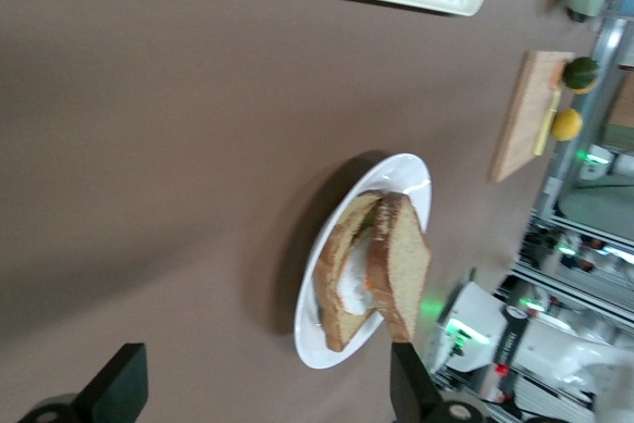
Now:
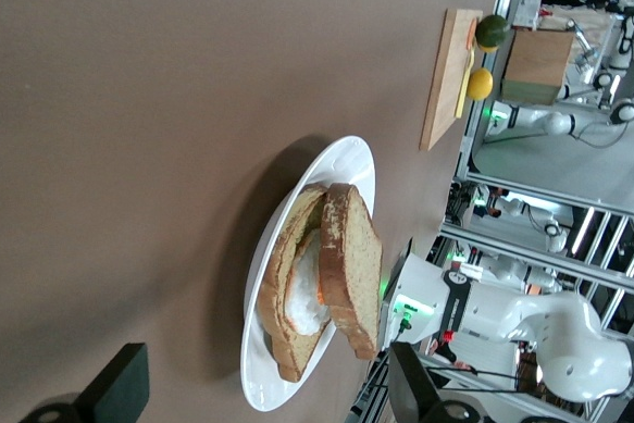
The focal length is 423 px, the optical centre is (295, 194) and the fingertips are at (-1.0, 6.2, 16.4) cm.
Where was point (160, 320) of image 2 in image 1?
[238, 269]
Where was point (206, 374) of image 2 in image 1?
[269, 325]
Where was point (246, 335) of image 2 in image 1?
[301, 299]
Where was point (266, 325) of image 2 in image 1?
[319, 299]
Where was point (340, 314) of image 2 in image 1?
[381, 297]
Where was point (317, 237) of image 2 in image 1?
[370, 233]
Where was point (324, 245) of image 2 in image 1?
[374, 237]
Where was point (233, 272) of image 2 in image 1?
[298, 248]
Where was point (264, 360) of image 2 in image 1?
[315, 328]
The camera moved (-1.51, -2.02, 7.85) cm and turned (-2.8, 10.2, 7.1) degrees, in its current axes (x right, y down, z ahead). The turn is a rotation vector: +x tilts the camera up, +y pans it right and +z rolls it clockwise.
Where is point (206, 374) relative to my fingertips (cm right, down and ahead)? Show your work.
Match in image 1: (269, 325)
Lens distortion: small
With the camera's turn undone = (269, 325) rotated by (2.8, -10.2, -7.1) degrees = (208, 312)
Shift in y = 312 - 374 = -62 px
Pixels from centre = 312 - 194 = 118 px
Depth = (focal length * move down - pixels from centre * move ahead) / shift = (423 * (-2.02) - 118 * 7.85) / (-62) = (-854.46 - 926.3) / (-62) = -1780.76 / (-62) = 28.7 cm
Right of the camera = (x - centre x) * depth / focal length = (206 - 295) * 28.7 / 423 = -6.0 cm
Down from the camera = (y - centre y) * depth / focal length = (374 - 194) * 28.7 / 423 = 12.2 cm
Offset = (right, down, depth) - fingertips = (-6.0, 12.2, 28.7) - (-1.0, 6.2, 16.4) = (-5.0, 6.0, 12.3) cm
If I closed now, would that point be between the fingertips? no
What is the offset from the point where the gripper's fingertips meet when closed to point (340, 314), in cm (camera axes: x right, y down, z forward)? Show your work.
Match in image 1: (381, 297)
Lens distortion: small
With the camera's turn undone = (381, 297) rotated by (2.8, -10.2, -7.1) degrees = (315, 267)
Shift in y = 267 - 314 = -47 px
Pixels from centre = 267 - 194 = 73 px
Depth = (focal length * move down - pixels from centre * move ahead) / shift = (423 * (-2.02) - 73 * 7.85) / (-47) = (-854.46 - 573.05) / (-47) = -1427.51 / (-47) = 30.4 cm
Right of the camera = (x - centre x) * depth / focal length = (340 - 295) * 30.4 / 423 = 3.2 cm
Down from the camera = (y - centre y) * depth / focal length = (314 - 194) * 30.4 / 423 = 8.6 cm
Offset = (right, down, depth) - fingertips = (3.2, 8.6, 30.4) - (-1.0, 6.2, 16.4) = (4.2, 2.4, 14.0) cm
If I closed now, would that point be between the fingertips? no
